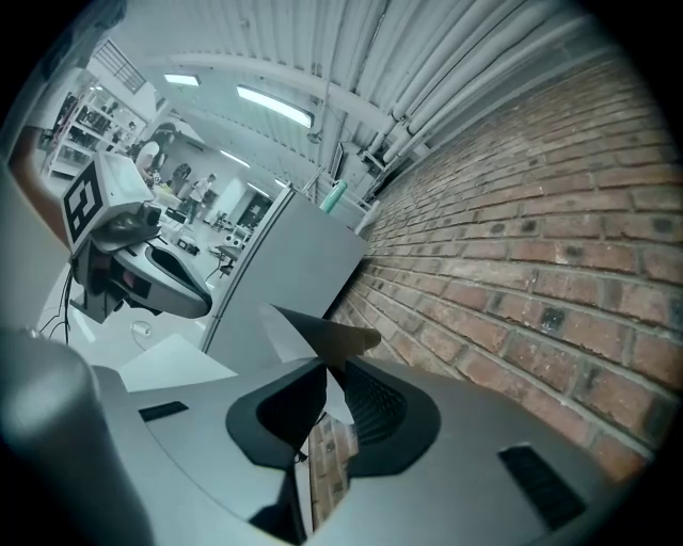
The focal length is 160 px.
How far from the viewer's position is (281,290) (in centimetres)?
80.4

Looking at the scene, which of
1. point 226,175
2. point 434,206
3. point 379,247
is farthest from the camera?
point 226,175

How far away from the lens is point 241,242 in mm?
3925

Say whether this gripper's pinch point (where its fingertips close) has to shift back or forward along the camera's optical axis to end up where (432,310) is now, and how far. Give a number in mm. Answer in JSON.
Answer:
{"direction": "forward", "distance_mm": 249}

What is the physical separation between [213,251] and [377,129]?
12.440ft

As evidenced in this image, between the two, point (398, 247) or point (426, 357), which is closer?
point (426, 357)

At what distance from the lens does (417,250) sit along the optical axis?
1.831ft

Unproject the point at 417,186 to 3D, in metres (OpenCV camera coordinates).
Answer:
(0.496, -0.585, 0.923)

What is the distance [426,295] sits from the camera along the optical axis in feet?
1.325

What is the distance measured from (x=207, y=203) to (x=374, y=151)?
504.5cm

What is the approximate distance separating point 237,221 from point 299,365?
18.331 feet

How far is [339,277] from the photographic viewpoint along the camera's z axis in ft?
2.793

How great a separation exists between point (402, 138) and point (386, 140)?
0.243 m

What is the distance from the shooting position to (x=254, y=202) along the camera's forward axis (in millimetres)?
4457

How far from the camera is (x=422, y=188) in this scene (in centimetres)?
84.5

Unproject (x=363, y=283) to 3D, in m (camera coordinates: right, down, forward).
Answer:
(0.112, 0.042, 0.837)

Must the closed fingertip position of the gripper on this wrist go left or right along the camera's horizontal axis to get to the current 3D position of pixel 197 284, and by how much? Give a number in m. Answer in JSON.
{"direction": "left", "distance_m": 0.147}

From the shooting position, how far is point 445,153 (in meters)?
0.793

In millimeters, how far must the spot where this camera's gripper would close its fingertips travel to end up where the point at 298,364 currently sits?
25

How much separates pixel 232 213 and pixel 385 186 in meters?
4.629

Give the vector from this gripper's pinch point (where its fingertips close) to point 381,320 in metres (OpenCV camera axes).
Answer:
(0.138, 0.098, 0.410)

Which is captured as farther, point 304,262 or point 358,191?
point 358,191

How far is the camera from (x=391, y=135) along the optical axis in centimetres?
113.1

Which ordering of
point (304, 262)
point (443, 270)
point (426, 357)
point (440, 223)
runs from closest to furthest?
point (426, 357)
point (443, 270)
point (440, 223)
point (304, 262)

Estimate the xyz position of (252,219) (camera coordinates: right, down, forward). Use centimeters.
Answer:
(-279.1, -174.8, 451.1)

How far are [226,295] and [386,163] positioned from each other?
1.769 meters
